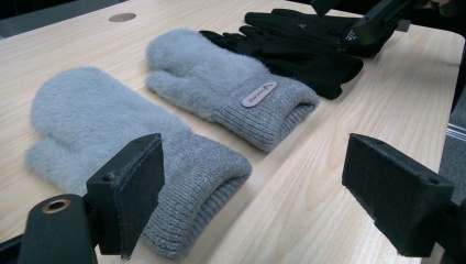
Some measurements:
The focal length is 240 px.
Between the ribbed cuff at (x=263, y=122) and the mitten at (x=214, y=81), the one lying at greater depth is the mitten.
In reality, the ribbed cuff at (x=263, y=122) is 7 centimetres wide.
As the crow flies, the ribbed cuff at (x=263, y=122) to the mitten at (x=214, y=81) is 7 centimetres.
